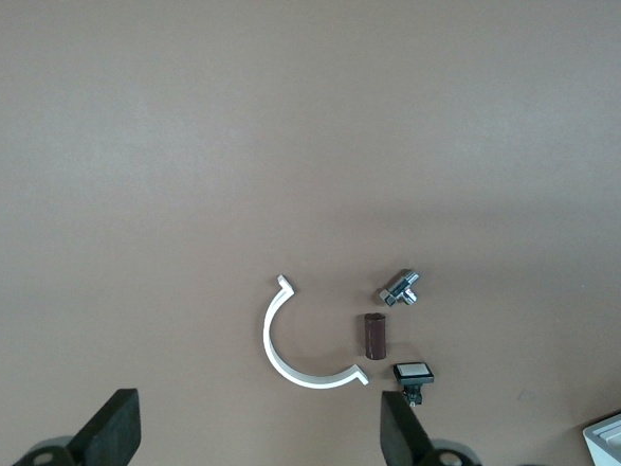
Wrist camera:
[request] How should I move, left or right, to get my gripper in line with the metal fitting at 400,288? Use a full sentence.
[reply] To line up with the metal fitting at 400,288, the gripper must shift right.
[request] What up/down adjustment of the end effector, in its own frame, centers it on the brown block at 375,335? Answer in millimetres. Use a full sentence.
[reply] The up/down move of the end effector in its own frame that lines it up with the brown block at 375,335 is 80 mm down.
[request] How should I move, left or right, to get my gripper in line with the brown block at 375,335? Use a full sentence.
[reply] To line up with the brown block at 375,335, the gripper must shift right.
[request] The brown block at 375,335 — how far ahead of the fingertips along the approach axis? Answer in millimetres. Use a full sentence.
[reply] The forward distance from the fingertips along the tool axis to the brown block at 375,335 is 403 mm.
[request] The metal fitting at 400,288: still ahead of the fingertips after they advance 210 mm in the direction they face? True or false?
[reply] True
